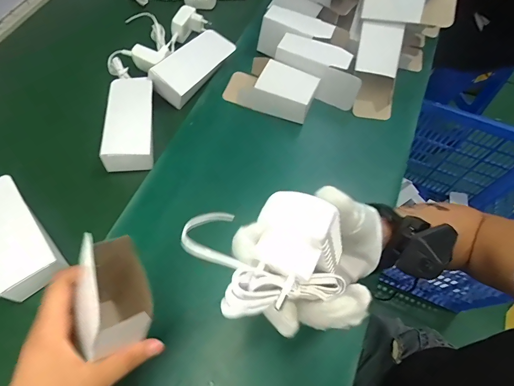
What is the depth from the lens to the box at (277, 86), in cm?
52.1
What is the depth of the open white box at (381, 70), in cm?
51.0
